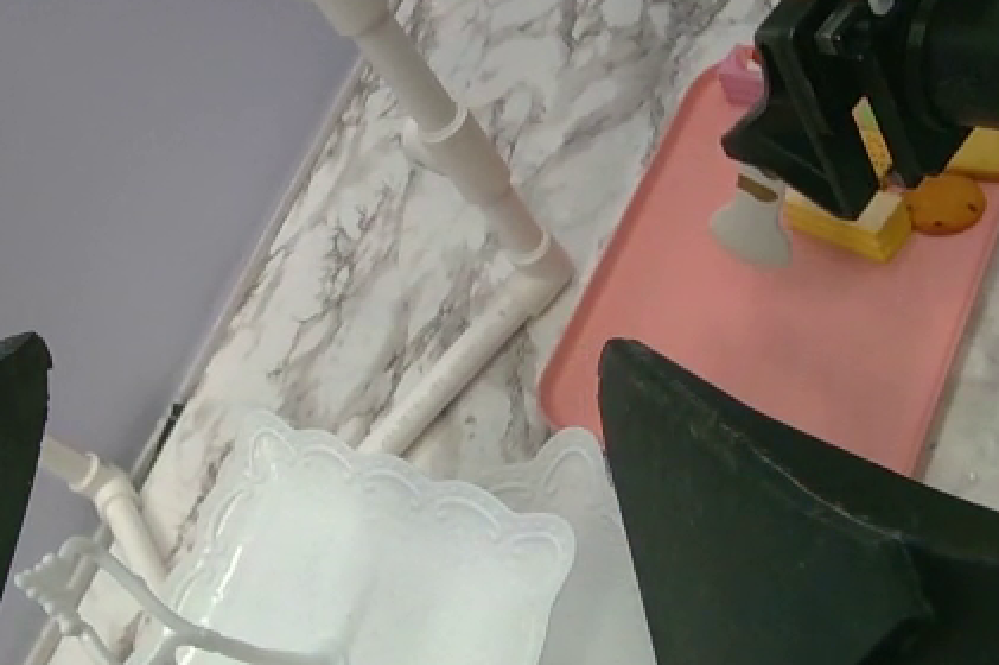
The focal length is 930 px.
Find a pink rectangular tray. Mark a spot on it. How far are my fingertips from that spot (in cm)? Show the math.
Where the fingertips would meet: pixel (321, 360), depth ≈ 14.9 cm
Pink rectangular tray: pixel (838, 343), depth ≈ 52.2 cm
Ahead = object depth - fingertip depth = 52.2 - 14.9 = 37.3 cm
Right of the fingertips ≈ 27.5 cm
Down from the fingertips ≈ 3.8 cm
Straight-line distance = √(ahead² + right² + down²) = √(37.3² + 27.5² + 3.8²) = 46.5 cm
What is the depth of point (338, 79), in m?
0.961
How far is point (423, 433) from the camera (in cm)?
65.1
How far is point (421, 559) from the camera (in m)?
0.298
